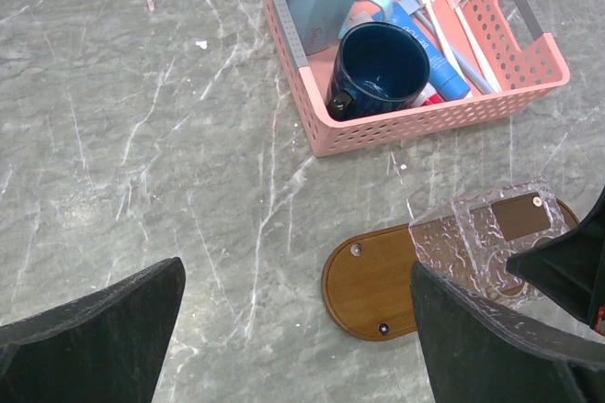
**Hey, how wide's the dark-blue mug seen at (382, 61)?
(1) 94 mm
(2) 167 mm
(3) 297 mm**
1

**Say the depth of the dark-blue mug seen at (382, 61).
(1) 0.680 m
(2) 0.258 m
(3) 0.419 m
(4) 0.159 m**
3

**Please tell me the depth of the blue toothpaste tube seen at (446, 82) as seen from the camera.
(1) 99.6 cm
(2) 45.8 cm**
2

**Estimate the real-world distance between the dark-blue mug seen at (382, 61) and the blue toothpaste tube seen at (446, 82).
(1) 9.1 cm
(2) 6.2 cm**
1

